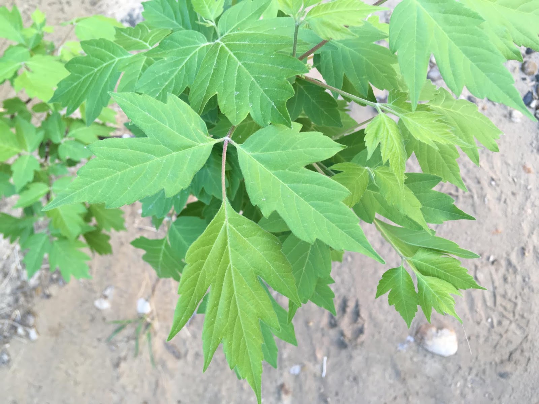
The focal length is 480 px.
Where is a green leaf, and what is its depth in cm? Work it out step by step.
Location: (143, 156)
Edge pixels: (46, 209), (201, 120)
Apparent size = sqrt((201 - 46)^2 + (209 - 120)^2) = 179 px
Real size: about 8.8 cm
Distance from the camera = focal length * real size / apparent size = 480 * 8.8 / 179 = 23.6 cm
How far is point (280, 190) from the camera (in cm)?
23.2
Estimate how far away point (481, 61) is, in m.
0.21
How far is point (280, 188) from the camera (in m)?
0.23
